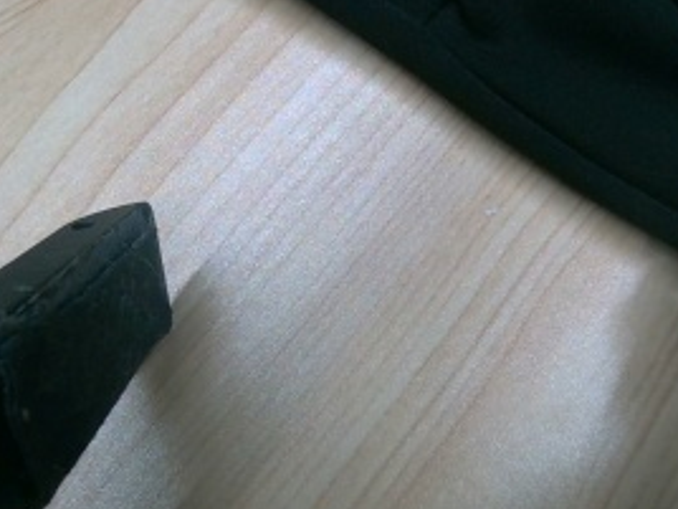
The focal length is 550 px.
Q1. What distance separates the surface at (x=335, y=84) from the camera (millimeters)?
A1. Roughly 113 millimeters

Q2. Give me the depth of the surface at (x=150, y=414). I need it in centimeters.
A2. Roughly 9.4 centimeters

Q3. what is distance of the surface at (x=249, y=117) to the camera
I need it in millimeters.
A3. Roughly 112 millimeters

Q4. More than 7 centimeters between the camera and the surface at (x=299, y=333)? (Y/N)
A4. Y

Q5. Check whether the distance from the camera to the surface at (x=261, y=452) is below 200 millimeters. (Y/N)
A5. Y

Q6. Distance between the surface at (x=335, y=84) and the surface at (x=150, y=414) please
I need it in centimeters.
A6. Roughly 7.1 centimeters

